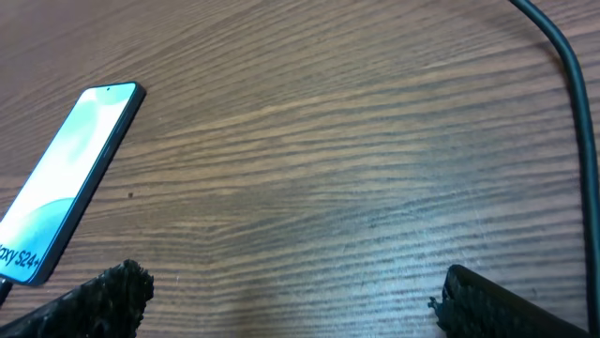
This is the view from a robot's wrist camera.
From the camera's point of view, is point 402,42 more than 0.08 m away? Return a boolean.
True
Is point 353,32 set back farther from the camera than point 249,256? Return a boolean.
True
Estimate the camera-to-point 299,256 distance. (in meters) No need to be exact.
0.14
